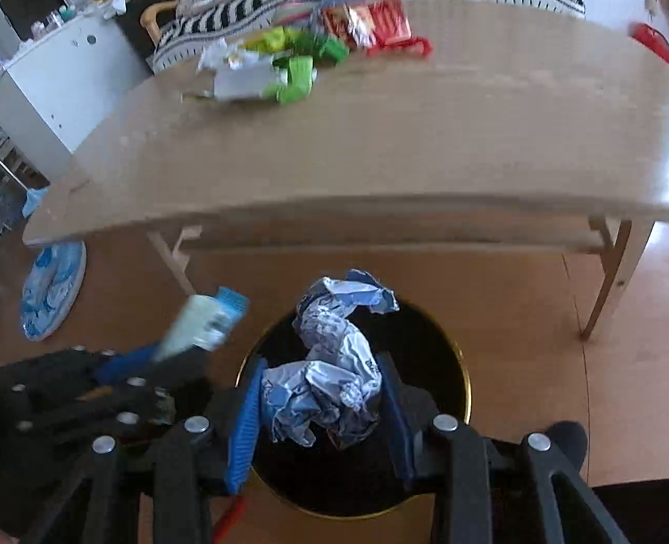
> The bin @ (458, 369) is how far from the camera? [mm] Leave out the unit.
284
> Is the distance from the camera to the crumpled silver-blue foil wrapper @ (330, 361) greater than the distance to the wooden table @ (424, 143)? (Y/N)
N
> For this image, determine the depth of the spot at pixel (527, 136). [mm] Leave out the unit.
168
> The spot at pixel (173, 360) vs the spot at pixel (347, 127): is the first one nearer the camera? (Y/N)
Y
> camera to the spot at pixel (126, 125) distance pls
[mm] Leave out the unit.
399
> The spot at pixel (210, 167): how much farther than the spot at pixel (430, 118)? [mm] Leave out the unit.
34
